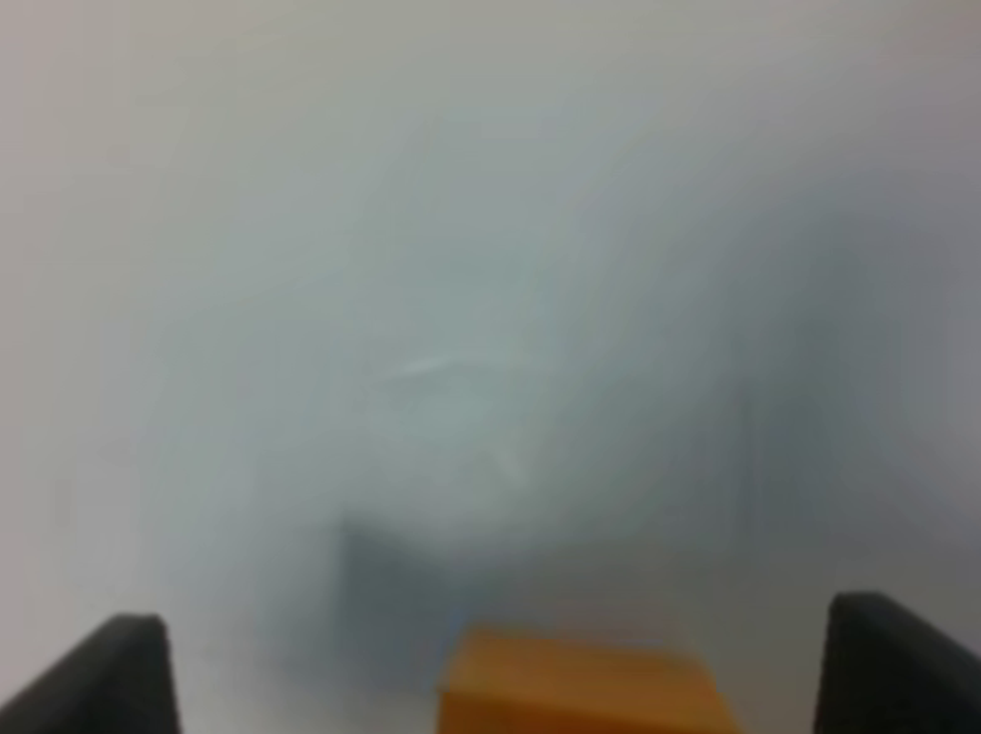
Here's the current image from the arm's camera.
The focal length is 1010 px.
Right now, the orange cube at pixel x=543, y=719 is 2.1cm from the gripper tips.
